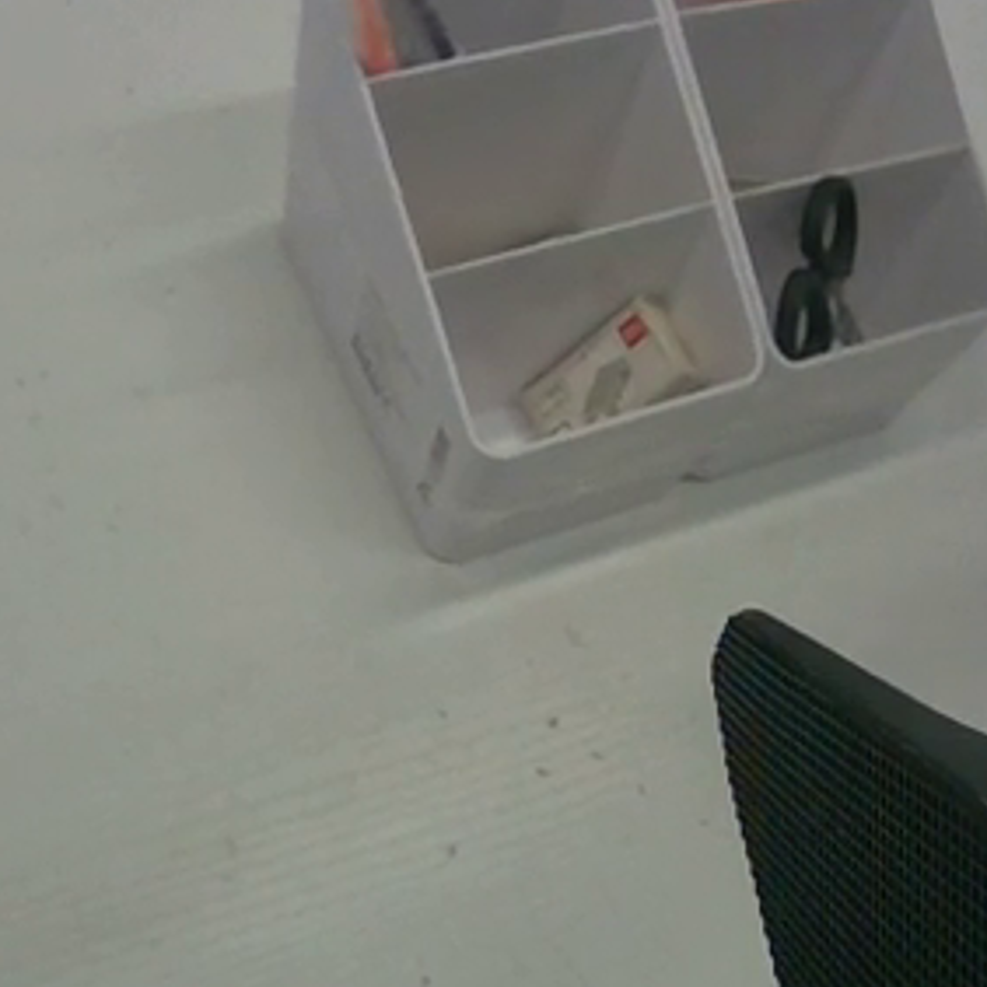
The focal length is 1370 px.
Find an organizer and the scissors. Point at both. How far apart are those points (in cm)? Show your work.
Organizer: at (621, 138), depth ~ 42.1 cm
Scissors: at (817, 320), depth ~ 40.8 cm
Offset across the image ~ 8.1 cm
Depth offset = 42.1 - 40.8 = 1.3 cm
Total distance = sqrt(offset across the image**2 + depth offset**2) = sqrt(8.1**2 + 1.3**2) = 8.2 cm
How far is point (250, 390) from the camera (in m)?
0.445
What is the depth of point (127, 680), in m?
0.392
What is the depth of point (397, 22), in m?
0.384
